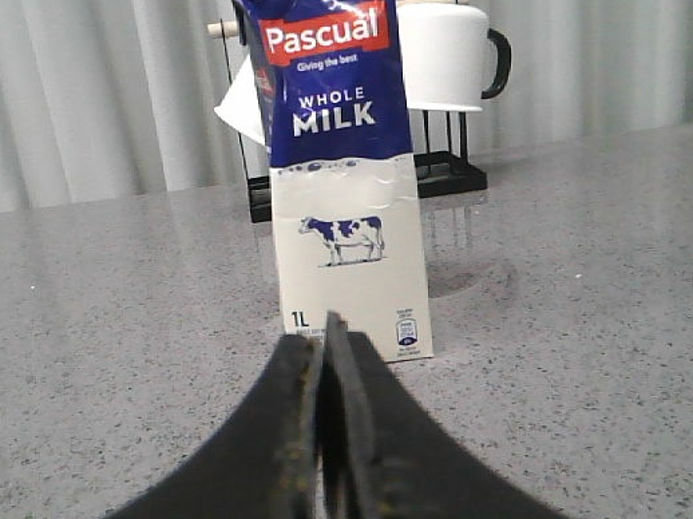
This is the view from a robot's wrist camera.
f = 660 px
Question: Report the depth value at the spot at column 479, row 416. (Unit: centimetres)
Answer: Approximately 30 centimetres.

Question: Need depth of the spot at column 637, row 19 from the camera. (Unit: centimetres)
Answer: Approximately 76 centimetres.

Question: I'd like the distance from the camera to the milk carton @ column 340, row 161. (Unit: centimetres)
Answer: Approximately 30 centimetres.

